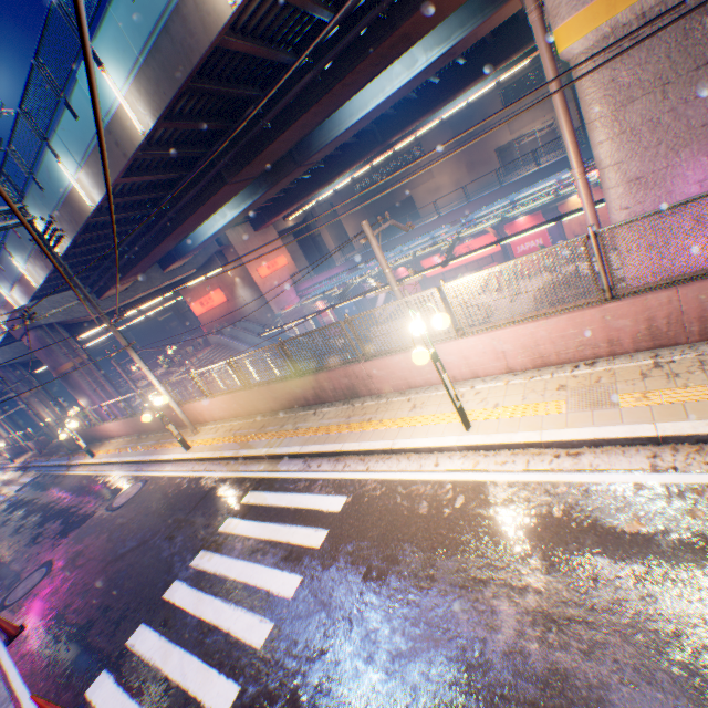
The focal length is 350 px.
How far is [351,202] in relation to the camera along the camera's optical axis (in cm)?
5306

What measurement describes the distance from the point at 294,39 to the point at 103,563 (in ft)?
51.2

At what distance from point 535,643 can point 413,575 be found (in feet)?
5.23

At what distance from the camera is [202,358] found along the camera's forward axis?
1335 inches

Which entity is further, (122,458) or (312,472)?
(122,458)

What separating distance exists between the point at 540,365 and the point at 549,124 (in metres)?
44.2

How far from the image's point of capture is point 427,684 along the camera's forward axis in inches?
143

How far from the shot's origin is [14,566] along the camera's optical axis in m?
11.8

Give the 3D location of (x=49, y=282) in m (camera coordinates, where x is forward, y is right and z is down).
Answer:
(20.83, -17.93, -4.20)

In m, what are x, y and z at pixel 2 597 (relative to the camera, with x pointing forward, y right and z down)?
(10.25, -10.17, 7.06)

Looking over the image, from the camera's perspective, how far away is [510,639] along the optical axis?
3.62m

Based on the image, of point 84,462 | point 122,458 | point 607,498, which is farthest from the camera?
point 84,462

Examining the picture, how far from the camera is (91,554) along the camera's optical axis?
32.4 ft

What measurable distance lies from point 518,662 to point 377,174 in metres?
54.8

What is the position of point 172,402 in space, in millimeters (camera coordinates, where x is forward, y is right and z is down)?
(13477, -6928, 1832)

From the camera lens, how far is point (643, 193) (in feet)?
20.0

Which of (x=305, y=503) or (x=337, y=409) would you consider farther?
(x=337, y=409)

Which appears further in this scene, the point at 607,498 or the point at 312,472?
the point at 312,472

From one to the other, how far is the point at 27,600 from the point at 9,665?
8.53 ft

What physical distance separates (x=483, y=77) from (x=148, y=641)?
30.8 m

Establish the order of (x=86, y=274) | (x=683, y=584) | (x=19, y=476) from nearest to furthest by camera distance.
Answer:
(x=683, y=584) < (x=86, y=274) < (x=19, y=476)

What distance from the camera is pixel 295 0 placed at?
870cm

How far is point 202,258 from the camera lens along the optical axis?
105 ft
